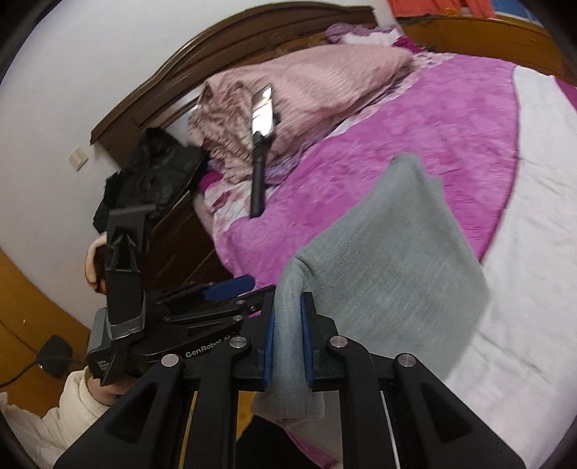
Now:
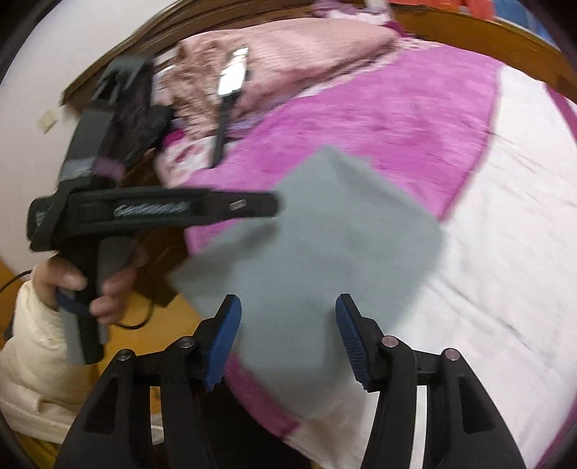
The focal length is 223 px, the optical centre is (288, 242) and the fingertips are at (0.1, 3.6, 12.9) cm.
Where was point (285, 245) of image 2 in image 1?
[334, 296]
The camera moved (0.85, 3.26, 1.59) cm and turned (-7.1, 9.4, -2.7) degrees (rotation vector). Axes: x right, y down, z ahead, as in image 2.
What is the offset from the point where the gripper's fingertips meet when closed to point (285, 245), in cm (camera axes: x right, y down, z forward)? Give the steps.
Match in image 1: (334, 296)
Lens distortion: too large to triangulate
Estimated depth ≈ 18.1 cm
Right of the camera = (x − centre x) × depth / focal length = (285 − 288) × 18.1 / 223 = -0.2 cm
Down from the camera = (y − centre y) × depth / focal length = (245 − 242) × 18.1 / 223 = 0.2 cm
From the fingertips = (right, down, depth) − fingertips = (-0.2, 0.2, 18.1) − (0.1, 3.6, 12.9) = (-0.3, -3.4, 5.2) cm
Between the fingers? no
